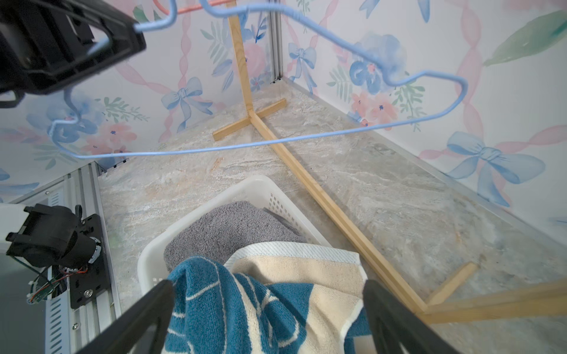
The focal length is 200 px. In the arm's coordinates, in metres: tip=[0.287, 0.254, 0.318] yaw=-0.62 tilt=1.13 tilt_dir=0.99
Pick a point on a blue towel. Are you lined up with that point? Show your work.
Blue towel: at (233, 315)
Where the gripper would land if lowered vertically: (283, 319)
Gap right in the picture ≈ -0.048 m
Gap up in the picture ≈ 0.002 m
Picture right, in the arm's axes = (cos(yaw), sin(yaw)) = (cos(-0.62), sin(-0.62)) = (0.814, -0.581)
Picture up, in the arm's axes = (-sin(yaw), cos(yaw)) = (0.581, 0.814)
Move = gap right · picture right + gap up · picture up = -0.048 · (0.814, -0.581) + 0.002 · (0.581, 0.814) = (-0.038, 0.030) m
Target = tip + move = (0.287, 0.254) + (-0.038, 0.030) = (0.249, 0.284) m
Distance to move = √((-0.038)² + 0.030²) = 0.048 m
Lined up (within 0.02 m)? 0.048 ≥ 0.02, so no
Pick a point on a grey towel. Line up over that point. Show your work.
Grey towel: at (237, 225)
Where the gripper would land if lowered vertically: (283, 319)
Gap right in the picture ≈ -0.063 m
Gap up in the picture ≈ 0.106 m
Picture right, in the arm's axes = (cos(yaw), sin(yaw)) = (cos(-0.62), sin(-0.62)) = (0.814, -0.581)
Picture up, in the arm's axes = (-sin(yaw), cos(yaw)) = (0.581, 0.814)
Move = gap right · picture right + gap up · picture up = -0.063 · (0.814, -0.581) + 0.106 · (0.581, 0.814) = (0.010, 0.123) m
Target = tip + move = (0.287, 0.254) + (0.010, 0.123) = (0.297, 0.377) m
Distance to move = √(0.010² + 0.123²) = 0.123 m
Already lined up (within 0.02 m)? 0.123 ≥ 0.02, so no
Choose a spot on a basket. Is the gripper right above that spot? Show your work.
Basket: at (257, 189)
Where the gripper would land if lowered vertically: (283, 319)
Gap right in the picture ≈ -0.049 m
Gap up in the picture ≈ 0.206 m
Picture right, in the arm's axes = (cos(yaw), sin(yaw)) = (cos(-0.62), sin(-0.62)) = (0.814, -0.581)
Picture up, in the arm's axes = (-sin(yaw), cos(yaw)) = (0.581, 0.814)
Move = gap right · picture right + gap up · picture up = -0.049 · (0.814, -0.581) + 0.206 · (0.581, 0.814) = (0.080, 0.196) m
Target = tip + move = (0.287, 0.254) + (0.080, 0.196) = (0.367, 0.450) m
Distance to move = √(0.080² + 0.196²) = 0.212 m
Lined up (within 0.02 m)? 0.212 ≥ 0.02, so no
